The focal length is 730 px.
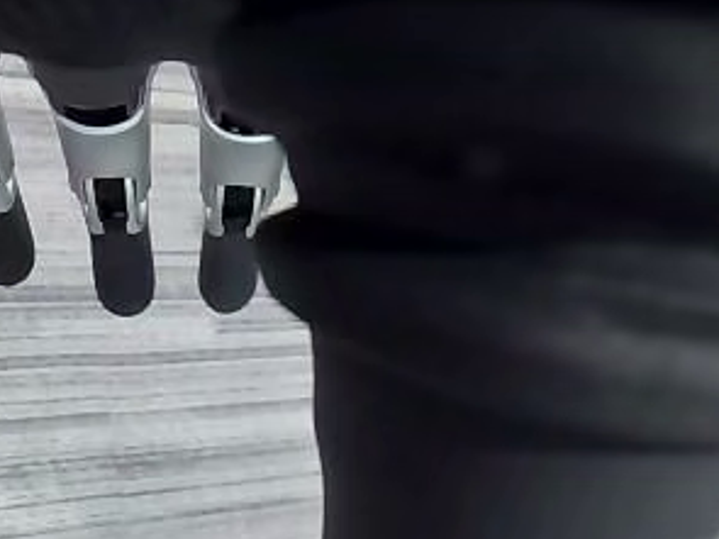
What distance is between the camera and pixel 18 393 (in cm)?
54.6

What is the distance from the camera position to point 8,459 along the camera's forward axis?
0.524 meters

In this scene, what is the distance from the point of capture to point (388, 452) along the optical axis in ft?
0.227

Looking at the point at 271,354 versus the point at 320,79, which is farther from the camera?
the point at 271,354

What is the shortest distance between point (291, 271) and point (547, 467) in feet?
0.094

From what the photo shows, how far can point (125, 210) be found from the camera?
0.571ft

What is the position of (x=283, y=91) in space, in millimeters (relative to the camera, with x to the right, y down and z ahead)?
(-6, -14, 63)

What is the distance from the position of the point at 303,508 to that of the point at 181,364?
0.168 meters

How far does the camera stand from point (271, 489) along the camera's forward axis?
0.622 metres

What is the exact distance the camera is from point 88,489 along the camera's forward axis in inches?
21.47

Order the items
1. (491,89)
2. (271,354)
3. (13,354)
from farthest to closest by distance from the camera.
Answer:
(271,354)
(13,354)
(491,89)

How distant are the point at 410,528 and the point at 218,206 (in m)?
0.100

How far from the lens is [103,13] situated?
7.7 centimetres

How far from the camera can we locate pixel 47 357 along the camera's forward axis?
568 millimetres

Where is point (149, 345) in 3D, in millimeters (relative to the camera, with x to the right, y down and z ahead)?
(-180, 63, 616)

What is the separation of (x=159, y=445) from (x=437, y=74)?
57.9cm

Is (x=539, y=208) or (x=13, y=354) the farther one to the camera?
(x=13, y=354)

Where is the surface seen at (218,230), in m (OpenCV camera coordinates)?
(-0.032, -0.009, 0.166)

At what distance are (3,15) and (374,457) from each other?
0.061 metres

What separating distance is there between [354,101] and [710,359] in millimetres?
35

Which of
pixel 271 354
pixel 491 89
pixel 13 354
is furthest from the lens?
pixel 271 354

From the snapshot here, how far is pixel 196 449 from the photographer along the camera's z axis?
1.971 ft

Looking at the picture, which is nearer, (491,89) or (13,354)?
(491,89)
